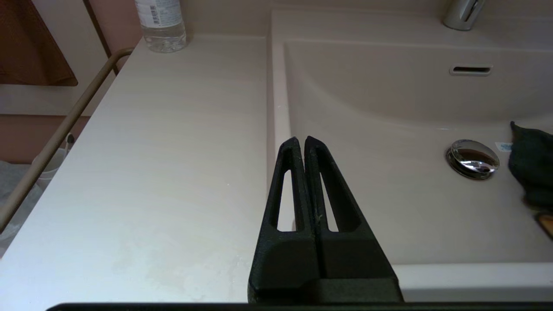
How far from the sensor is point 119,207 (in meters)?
0.280

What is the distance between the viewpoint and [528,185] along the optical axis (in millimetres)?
398

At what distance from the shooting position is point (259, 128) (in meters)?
0.367

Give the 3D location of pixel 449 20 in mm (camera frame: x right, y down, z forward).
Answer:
(287, -232, 455)

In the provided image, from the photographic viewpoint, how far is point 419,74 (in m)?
0.432

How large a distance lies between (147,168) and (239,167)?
0.103 meters

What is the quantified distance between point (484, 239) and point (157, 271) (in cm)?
37.5

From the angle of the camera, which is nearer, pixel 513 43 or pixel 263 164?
pixel 263 164

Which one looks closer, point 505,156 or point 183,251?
point 183,251

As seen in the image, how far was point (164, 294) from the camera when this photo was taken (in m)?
0.229

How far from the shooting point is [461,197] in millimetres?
386

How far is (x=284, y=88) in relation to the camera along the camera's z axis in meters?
0.318

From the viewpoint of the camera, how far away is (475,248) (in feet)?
1.098

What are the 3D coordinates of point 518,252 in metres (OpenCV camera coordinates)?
(0.292, 0.109, 0.334)

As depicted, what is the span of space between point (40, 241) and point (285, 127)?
0.817 ft

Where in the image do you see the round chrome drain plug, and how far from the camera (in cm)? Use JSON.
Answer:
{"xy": [473, 157], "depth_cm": 41.6}

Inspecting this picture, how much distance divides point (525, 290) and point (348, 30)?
38.6 centimetres
